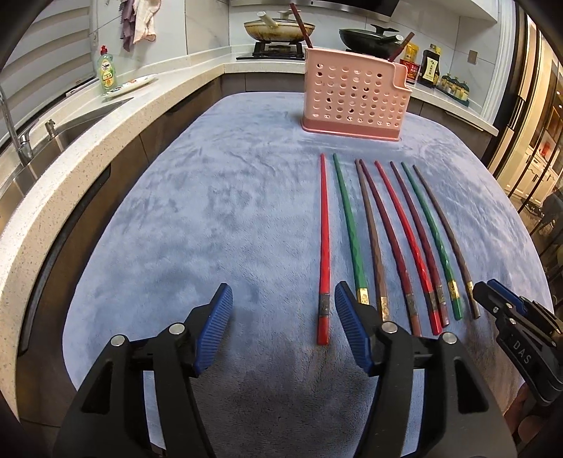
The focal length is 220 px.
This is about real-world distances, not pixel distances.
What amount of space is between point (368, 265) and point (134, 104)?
18.63 inches

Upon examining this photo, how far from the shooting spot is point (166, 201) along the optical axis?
0.22 meters

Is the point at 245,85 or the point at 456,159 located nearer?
the point at 456,159

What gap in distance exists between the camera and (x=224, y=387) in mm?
114

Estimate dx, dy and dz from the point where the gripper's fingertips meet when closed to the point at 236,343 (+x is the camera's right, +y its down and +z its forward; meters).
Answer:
(-0.032, 0.046, 0.004)

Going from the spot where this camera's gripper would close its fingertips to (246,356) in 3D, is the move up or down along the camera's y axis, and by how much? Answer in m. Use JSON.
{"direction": "down", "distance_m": 0.053}

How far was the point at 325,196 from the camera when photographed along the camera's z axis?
0.23 meters

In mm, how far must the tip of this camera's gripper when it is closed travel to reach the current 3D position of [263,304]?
36

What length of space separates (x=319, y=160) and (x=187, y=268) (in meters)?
0.21

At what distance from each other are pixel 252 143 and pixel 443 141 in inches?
17.45

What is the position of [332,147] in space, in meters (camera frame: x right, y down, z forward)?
(0.075, -0.121, 0.303)

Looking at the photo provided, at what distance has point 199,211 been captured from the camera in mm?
213

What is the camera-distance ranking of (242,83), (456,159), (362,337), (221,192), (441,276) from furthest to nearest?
(242,83) → (456,159) → (221,192) → (441,276) → (362,337)

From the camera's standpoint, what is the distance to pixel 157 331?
0.440ft

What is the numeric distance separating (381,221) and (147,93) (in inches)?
21.10

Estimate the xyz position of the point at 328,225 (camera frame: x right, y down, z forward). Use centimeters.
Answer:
(4.4, -0.3, 20.5)

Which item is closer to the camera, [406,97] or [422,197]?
[422,197]

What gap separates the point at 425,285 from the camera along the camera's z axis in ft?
0.52

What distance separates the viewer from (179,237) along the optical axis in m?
0.19

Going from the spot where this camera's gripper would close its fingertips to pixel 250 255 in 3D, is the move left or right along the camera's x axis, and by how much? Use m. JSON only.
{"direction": "left", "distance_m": 0.027}

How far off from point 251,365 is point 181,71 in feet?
2.68

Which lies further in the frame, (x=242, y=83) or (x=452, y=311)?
(x=242, y=83)

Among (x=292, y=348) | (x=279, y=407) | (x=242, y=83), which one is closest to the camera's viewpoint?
(x=279, y=407)

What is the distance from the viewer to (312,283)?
0.549 feet

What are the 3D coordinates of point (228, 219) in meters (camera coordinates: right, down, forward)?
(-0.052, -0.009, 0.208)

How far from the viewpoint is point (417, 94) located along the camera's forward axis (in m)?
0.60

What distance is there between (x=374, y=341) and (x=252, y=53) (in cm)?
115.1
